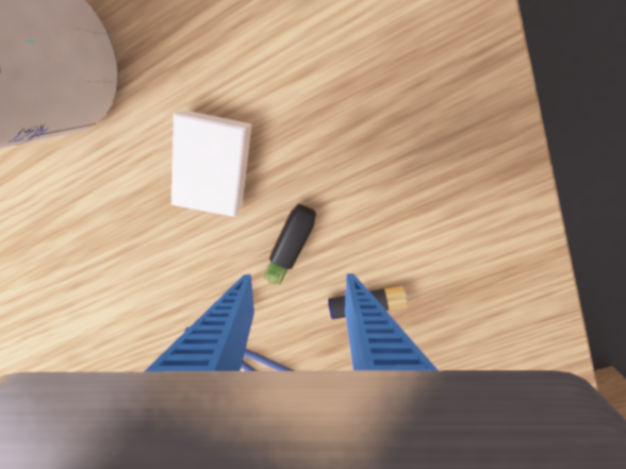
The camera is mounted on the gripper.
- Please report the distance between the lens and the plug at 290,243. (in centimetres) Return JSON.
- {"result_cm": 19.3}
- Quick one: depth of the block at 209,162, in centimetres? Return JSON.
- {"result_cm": 17.0}
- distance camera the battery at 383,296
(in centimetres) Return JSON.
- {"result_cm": 21.2}
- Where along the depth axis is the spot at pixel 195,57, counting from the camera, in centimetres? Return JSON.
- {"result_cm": 16.6}
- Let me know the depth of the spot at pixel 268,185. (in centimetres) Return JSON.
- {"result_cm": 19.4}
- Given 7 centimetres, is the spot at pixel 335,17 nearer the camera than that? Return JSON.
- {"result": false}
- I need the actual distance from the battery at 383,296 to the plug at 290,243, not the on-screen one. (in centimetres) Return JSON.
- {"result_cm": 7.0}
